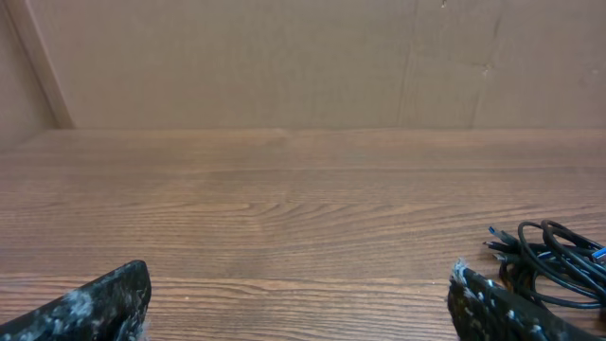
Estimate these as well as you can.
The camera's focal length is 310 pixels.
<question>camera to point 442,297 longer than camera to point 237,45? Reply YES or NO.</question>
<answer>NO</answer>
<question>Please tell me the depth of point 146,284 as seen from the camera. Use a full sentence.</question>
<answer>The distance from the camera to point 146,284 is 0.094 m.</answer>
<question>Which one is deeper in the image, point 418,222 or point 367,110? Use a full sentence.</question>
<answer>Checking point 367,110 against point 418,222, the farther from the camera turns out to be point 367,110.</answer>
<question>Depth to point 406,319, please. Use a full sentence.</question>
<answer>The depth of point 406,319 is 0.260 m.</answer>
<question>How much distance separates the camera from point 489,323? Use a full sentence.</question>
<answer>The camera sees point 489,323 at a depth of 0.077 m.</answer>
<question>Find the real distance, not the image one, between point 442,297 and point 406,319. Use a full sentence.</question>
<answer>The direct distance between point 442,297 and point 406,319 works out to 0.044 m.</answer>
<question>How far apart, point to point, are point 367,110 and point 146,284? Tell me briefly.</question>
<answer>Straight-line distance, point 367,110 to point 146,284: 0.557 m.</answer>
